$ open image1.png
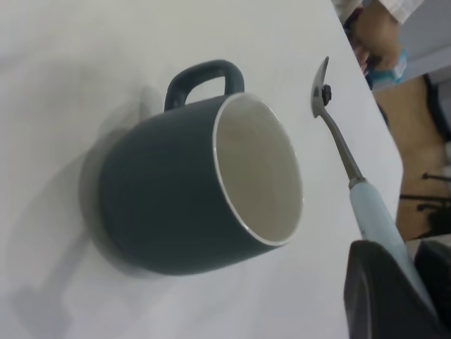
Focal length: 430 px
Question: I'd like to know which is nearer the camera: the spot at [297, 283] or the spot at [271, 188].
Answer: spot at [271, 188]

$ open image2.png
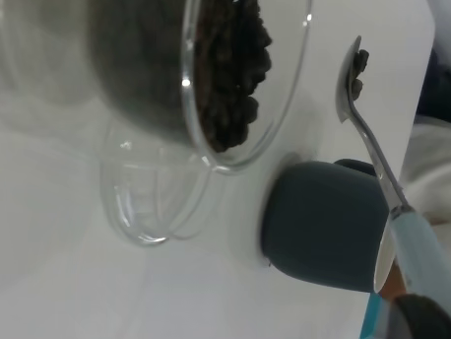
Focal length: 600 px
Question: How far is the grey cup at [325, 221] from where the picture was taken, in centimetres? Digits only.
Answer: 43.0

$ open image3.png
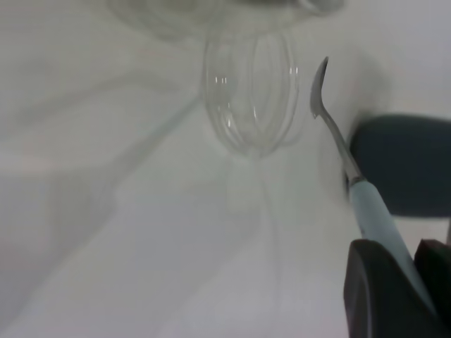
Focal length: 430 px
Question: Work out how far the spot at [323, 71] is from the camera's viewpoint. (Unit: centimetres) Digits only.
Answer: 34.3

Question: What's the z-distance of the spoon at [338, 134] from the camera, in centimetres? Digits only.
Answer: 37.8

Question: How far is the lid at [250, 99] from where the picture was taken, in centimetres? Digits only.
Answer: 26.8

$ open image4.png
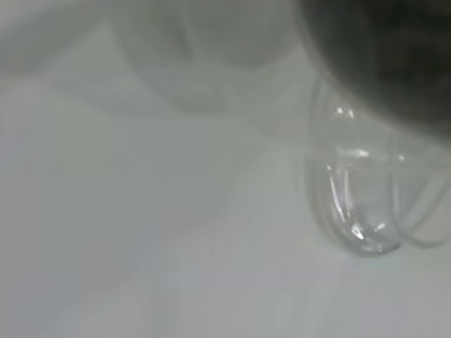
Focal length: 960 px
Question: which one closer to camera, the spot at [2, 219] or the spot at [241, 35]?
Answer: spot at [2, 219]

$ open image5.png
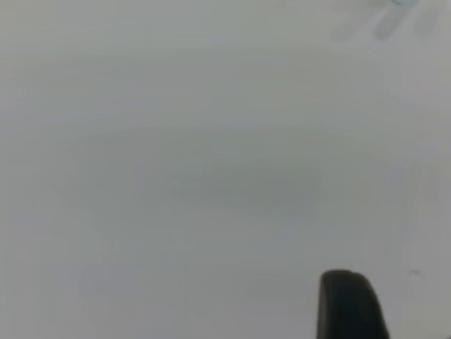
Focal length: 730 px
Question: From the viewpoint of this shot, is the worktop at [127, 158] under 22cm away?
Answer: no

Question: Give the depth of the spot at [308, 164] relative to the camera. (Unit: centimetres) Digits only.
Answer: 51.7

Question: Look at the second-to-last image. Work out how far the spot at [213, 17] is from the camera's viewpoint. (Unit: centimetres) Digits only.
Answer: 23.7

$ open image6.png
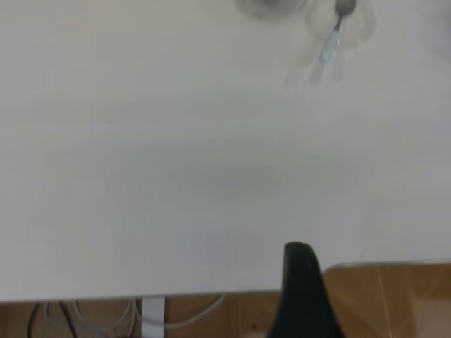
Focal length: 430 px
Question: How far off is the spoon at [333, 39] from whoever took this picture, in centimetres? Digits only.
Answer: 57.7

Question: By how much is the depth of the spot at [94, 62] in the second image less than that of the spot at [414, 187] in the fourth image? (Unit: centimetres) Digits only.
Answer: 15.2

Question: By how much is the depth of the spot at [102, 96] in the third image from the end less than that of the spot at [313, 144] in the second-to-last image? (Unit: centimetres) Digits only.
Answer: 30.6

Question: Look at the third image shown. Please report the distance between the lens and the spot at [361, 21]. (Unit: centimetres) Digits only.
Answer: 39.1

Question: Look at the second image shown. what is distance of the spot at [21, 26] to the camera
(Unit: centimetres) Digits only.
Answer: 21.7

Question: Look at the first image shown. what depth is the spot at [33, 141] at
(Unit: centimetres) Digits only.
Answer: 23.4

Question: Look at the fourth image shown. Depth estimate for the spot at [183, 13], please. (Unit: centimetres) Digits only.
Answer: 22.9

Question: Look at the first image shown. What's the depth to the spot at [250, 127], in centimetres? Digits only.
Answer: 25.5

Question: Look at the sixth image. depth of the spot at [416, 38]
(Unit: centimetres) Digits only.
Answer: 57.9

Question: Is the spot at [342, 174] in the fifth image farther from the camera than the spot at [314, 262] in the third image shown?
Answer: yes

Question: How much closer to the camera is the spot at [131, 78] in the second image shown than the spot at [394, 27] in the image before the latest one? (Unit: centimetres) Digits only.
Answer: 37.3

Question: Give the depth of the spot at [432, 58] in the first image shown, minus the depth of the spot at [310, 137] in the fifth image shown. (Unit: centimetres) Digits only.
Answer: 105.4

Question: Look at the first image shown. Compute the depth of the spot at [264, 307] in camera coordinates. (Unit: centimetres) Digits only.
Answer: 35.3

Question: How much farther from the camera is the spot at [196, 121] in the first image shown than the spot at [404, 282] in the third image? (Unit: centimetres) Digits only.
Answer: 11.0

